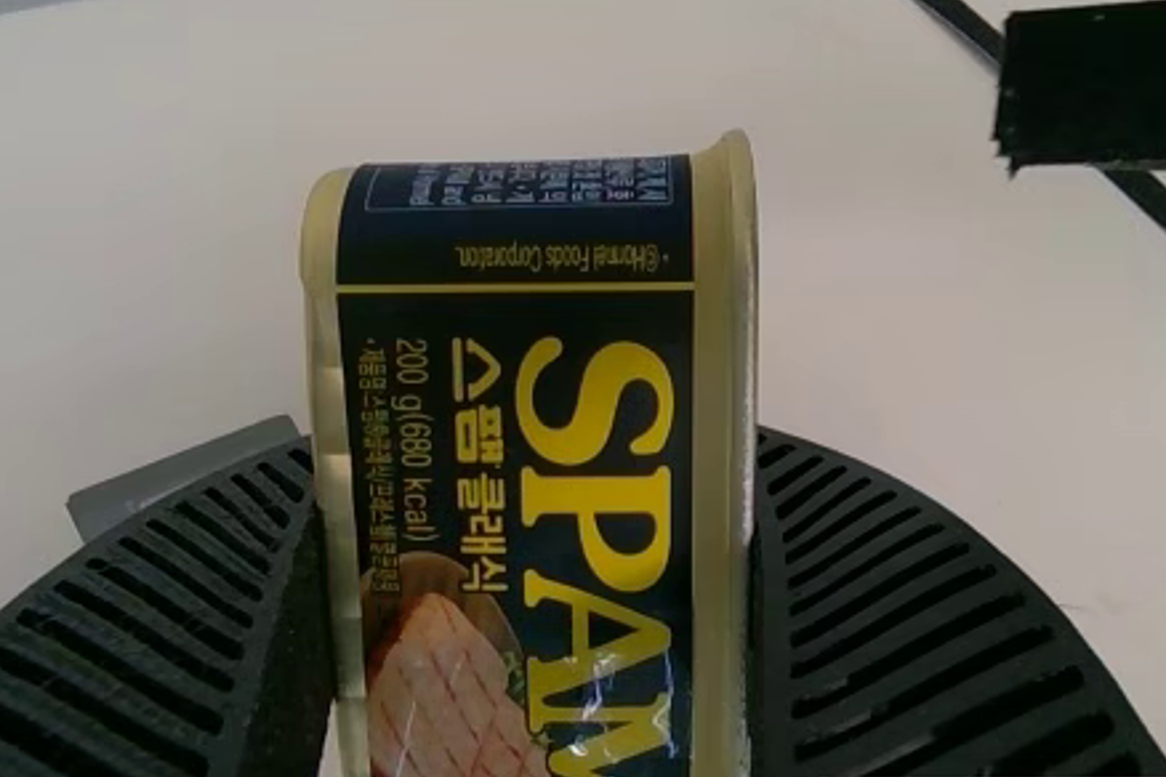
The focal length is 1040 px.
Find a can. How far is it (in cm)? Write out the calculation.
Pixel: (536, 530)
Opposite edges: (326, 518), (749, 518)
Apparent span = 749 - 326 = 423 px
Physical span ≈ 4.5 cm
Distance = focal length · physical span / apparent span = 1040 · 4.5 / 423 = 11.1 cm
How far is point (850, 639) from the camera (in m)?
0.094
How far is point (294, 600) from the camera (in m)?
0.103
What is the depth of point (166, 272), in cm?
31.3
